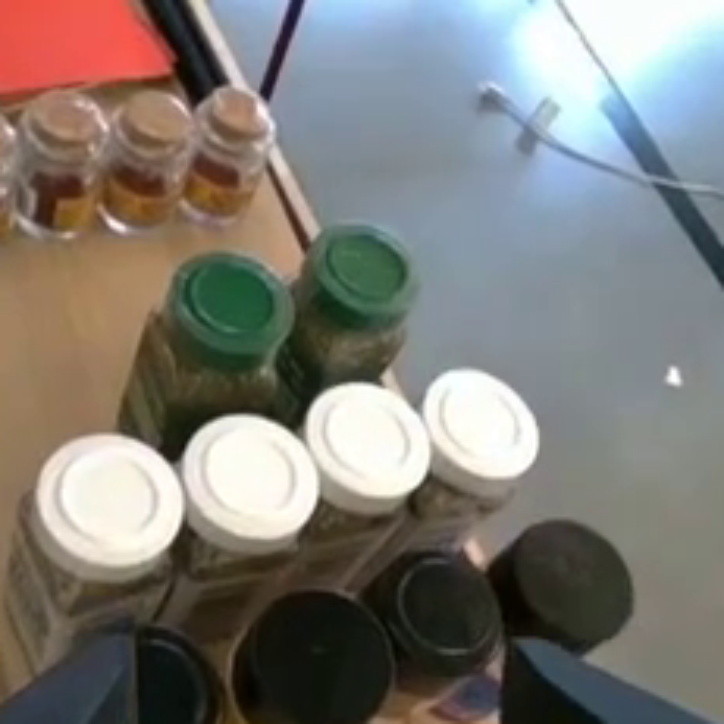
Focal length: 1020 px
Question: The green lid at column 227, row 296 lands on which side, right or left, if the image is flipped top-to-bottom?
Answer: Left.

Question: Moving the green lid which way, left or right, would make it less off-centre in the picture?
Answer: Right.

